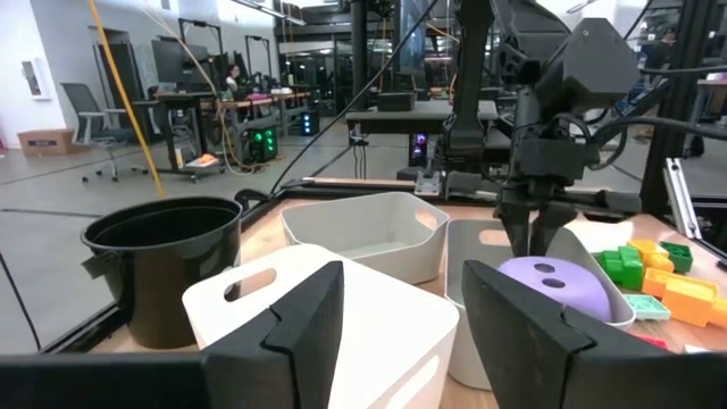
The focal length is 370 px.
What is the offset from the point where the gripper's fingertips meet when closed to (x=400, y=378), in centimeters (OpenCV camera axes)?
(1.0, 8.5, 11.3)

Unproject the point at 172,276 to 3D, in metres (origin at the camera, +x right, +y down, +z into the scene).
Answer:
(-0.177, 0.062, 0.332)

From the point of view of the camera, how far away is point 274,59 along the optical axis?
5.407 m

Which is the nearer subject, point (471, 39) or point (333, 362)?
point (333, 362)

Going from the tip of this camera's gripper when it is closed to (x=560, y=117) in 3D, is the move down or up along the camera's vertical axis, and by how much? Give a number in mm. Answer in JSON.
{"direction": "up", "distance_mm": 103}

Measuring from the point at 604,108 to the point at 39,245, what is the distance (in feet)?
11.648

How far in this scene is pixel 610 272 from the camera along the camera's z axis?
0.451m

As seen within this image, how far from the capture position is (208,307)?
309 millimetres

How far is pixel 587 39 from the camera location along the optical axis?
32.0 cm

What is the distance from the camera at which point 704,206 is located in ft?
2.233

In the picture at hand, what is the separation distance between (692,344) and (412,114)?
95.1 cm

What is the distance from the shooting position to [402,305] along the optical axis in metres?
0.303

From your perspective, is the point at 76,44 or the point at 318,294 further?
the point at 76,44

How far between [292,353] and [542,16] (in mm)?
513

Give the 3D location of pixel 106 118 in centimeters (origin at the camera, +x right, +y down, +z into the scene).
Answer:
(-322.9, -110.5, 451.3)

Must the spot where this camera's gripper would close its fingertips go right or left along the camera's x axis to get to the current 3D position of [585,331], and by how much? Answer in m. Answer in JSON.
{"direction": "right", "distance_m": 0.028}

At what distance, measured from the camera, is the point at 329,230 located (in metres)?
0.544

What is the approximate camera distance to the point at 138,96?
15.299 feet

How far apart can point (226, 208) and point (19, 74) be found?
6.378 m

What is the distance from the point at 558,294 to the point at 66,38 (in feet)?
21.339

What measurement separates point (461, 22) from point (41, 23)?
6.142 metres

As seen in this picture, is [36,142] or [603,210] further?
[36,142]

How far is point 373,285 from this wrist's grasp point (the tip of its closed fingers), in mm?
223

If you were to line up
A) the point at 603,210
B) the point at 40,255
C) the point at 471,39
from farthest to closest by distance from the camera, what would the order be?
the point at 40,255 > the point at 471,39 > the point at 603,210

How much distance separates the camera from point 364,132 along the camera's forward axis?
4.001 feet

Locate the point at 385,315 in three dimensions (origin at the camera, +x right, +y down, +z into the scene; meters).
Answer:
(0.015, 0.088, 0.302)

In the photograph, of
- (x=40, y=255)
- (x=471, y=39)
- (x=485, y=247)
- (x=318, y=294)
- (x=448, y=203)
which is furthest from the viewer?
(x=40, y=255)
